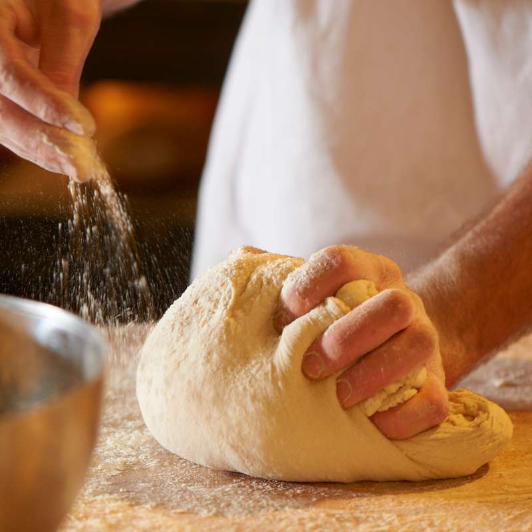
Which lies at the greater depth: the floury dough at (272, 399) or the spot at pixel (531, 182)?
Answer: The spot at pixel (531, 182).
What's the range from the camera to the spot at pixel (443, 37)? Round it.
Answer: 90 centimetres.
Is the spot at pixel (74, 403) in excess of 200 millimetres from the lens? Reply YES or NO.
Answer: YES.
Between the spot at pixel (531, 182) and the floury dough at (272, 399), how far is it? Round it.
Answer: 27 centimetres.
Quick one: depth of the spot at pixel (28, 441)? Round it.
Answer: 43 centimetres.
